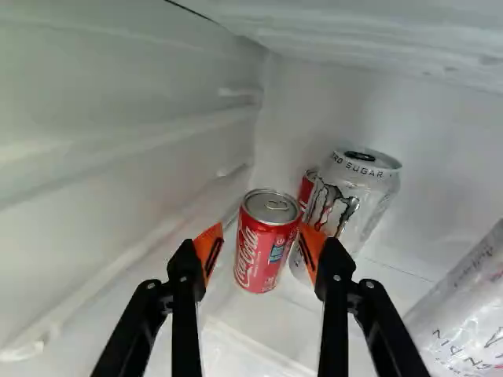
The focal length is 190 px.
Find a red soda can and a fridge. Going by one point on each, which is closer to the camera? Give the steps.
Red soda can: at (266, 244), depth: about 15.6 cm
Fridge: at (384, 97), depth: about 19.1 cm
Depths: 15.6 < 19.1
Closer to the camera: red soda can
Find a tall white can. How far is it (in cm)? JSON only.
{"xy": [345, 197], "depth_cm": 14.5}
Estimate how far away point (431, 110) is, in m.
0.18
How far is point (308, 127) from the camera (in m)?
0.23
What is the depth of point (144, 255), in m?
0.15
